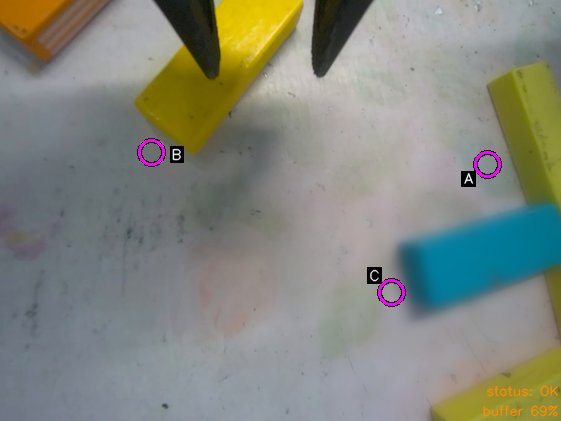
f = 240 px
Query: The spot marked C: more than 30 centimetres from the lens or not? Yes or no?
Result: No.
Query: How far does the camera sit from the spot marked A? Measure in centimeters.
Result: 15.0
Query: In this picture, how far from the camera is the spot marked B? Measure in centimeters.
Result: 11.1
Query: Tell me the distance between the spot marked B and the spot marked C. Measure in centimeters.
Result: 14.0
